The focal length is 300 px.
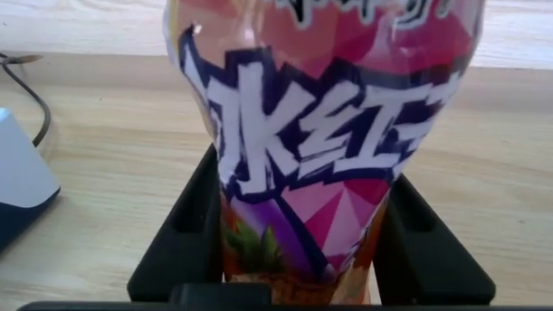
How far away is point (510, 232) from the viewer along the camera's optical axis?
7.08 inches

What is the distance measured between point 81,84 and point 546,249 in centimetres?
47.2

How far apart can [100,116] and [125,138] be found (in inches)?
2.45

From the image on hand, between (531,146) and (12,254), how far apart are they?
14.99 inches

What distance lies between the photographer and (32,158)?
0.18 metres

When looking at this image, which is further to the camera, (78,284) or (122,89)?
(122,89)

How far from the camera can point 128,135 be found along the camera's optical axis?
0.893 feet

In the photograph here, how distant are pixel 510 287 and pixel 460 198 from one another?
0.07 m

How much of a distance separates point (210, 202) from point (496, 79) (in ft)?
1.39

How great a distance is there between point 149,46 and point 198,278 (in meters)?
0.47

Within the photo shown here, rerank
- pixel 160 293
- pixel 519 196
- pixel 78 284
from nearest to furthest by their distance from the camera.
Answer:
1. pixel 160 293
2. pixel 78 284
3. pixel 519 196

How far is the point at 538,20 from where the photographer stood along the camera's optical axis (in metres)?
0.36

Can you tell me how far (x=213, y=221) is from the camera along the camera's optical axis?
8.1 centimetres

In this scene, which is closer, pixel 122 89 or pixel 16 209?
pixel 16 209

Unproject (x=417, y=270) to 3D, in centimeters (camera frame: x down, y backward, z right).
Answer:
(2.7, -6.9, 3.3)

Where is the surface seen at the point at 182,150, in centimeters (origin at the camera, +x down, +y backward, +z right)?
(-0.4, -25.0, -7.9)

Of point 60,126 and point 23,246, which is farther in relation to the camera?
point 60,126

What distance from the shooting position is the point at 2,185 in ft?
0.53

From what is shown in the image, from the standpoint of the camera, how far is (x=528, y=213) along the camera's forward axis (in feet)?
0.63

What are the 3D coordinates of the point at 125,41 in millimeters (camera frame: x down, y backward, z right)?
(-178, -461, -234)

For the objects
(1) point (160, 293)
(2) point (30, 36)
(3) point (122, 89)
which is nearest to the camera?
(1) point (160, 293)

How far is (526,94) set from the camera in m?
0.34

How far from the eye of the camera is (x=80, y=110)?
31.6 centimetres
